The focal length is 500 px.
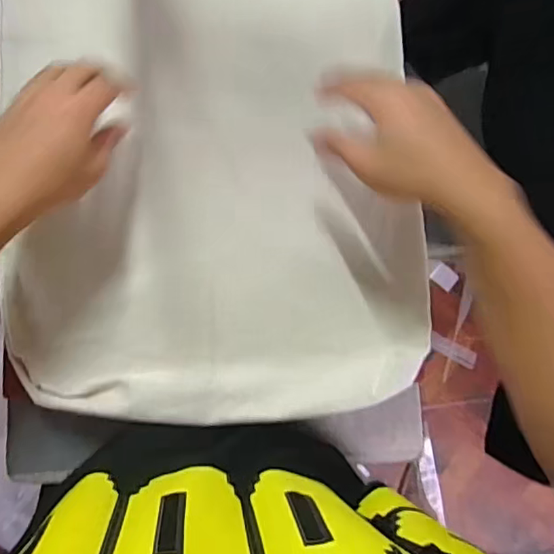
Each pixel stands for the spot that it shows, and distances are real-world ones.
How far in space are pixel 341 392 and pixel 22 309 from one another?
0.956 feet

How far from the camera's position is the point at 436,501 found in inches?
58.23

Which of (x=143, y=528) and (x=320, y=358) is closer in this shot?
(x=143, y=528)

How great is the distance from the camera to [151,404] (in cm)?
43.5

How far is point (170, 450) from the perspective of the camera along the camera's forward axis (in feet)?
1.635

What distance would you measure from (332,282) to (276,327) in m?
0.068

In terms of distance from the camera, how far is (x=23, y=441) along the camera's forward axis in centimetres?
45.6

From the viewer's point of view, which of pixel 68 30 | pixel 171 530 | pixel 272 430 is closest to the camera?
pixel 171 530

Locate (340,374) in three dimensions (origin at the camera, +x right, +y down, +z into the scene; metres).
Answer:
(0.051, 0.081, 0.471)

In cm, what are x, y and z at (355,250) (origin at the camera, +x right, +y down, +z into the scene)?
(7.3, -3.0, 50.4)

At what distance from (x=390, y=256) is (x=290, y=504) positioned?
0.256 metres

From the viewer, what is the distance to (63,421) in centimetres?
45.9

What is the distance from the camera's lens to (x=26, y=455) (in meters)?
0.459

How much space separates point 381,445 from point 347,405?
106 mm

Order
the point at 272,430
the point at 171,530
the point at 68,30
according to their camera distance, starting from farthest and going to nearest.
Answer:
1. the point at 272,430
2. the point at 68,30
3. the point at 171,530

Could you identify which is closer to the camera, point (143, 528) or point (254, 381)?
point (143, 528)

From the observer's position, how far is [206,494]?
324 mm

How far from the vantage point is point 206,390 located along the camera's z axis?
454mm

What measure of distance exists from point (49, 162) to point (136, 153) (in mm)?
137

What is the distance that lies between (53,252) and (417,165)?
1.042 ft

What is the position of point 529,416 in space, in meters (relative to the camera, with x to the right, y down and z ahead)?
(0.162, 0.087, 0.379)

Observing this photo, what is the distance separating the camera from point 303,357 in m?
0.478

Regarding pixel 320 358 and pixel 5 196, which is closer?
pixel 5 196
